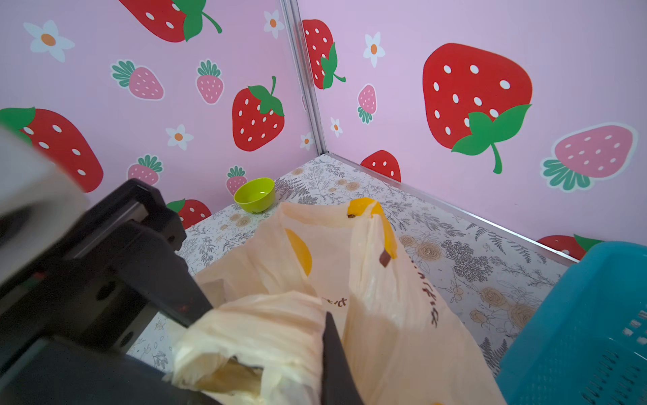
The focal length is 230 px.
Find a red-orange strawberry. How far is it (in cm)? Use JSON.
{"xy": [322, 52], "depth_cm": 63.9}
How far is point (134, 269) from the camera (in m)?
0.095
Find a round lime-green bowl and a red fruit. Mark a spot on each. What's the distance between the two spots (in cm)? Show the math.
Round lime-green bowl: at (254, 203), depth: about 58.7 cm
Red fruit: at (257, 108), depth: about 69.7 cm
Gap in the image plane: about 27.0 cm
Depth gap = 69.7 - 58.7 = 11.0 cm
Straight-line distance = sqrt(gap in the image plane^2 + depth gap^2) = sqrt(27.0^2 + 11.0^2) = 29.2 cm
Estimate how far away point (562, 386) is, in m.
0.234
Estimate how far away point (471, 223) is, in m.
0.432
